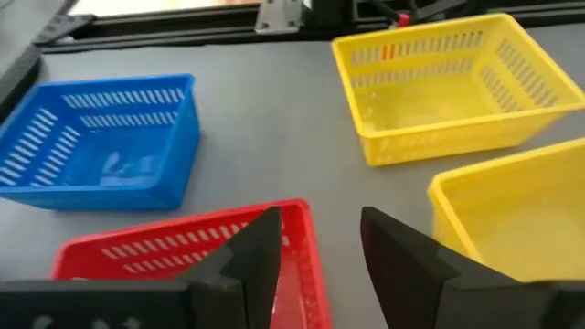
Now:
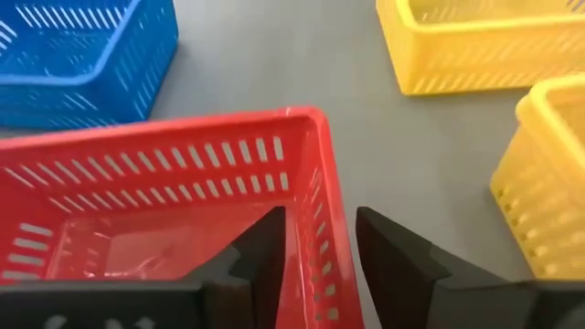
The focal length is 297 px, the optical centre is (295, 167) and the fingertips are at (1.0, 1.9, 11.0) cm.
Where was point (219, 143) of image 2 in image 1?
[230, 225]
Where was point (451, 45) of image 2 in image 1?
[392, 139]
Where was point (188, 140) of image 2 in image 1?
[211, 224]
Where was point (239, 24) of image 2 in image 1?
[245, 113]
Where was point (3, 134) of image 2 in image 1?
[86, 213]
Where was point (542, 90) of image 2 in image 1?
[438, 180]
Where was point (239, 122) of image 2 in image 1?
[247, 211]
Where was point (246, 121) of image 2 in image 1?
[251, 211]
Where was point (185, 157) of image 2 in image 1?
[208, 234]
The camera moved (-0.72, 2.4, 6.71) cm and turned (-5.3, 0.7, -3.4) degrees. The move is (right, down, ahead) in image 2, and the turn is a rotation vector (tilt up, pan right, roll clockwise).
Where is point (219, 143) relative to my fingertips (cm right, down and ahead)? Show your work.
Match in image 1: (230, 225)
Lens distortion: small
With the camera's turn undone = (230, 225) rotated by (5.3, -0.7, 3.4) degrees = (225, 193)
Disparity in y = 193 − 143 = 50 px
Pixels from centre = 193 − 167 = 26 px
Depth = (focal length × move down − pixels from centre × move ahead) / disparity = (297 × 2.4 − 26 × 6.71) / 50 = (712.8 − 174.46) / 50 = 538.34 / 50 = 10.8 cm
Right of the camera = (x − centre x) × depth / focal length = (219 − 295) × 10.8 / 297 = -2.8 cm
Down from the camera = (y − centre y) × depth / focal length = (143 − 167) × 10.8 / 297 = -0.9 cm
Offset = (right, down, depth) − fingertips = (-2.8, -0.9, 10.8) − (1.0, 1.9, 11.0) = (-3.8, -2.8, -0.2) cm
Would the fingertips close on that exact spot? no
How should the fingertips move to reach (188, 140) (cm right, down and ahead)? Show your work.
Match in image 1: (211, 224)
Lens distortion: small
With the camera's turn undone = (211, 224) rotated by (5.3, -0.7, 3.4) degrees = (206, 191)
Disparity in y = 191 − 140 = 51 px
Pixels from centre = 191 − 167 = 24 px
Depth = (focal length × move down − pixels from centre × move ahead) / disparity = (297 × 2.4 − 24 × 6.71) / 51 = (712.8 − 161.04) / 51 = 551.76 / 51 = 10.8 cm
Right of the camera = (x − centre x) × depth / focal length = (188 − 295) × 10.8 / 297 = -3.9 cm
Down from the camera = (y − centre y) × depth / focal length = (140 − 167) × 10.8 / 297 = -1.0 cm
Offset = (right, down, depth) − fingertips = (-3.9, -1.0, 10.8) − (1.0, 1.9, 11.0) = (-4.9, -2.9, -0.2) cm
Would the fingertips close on that exact spot? no
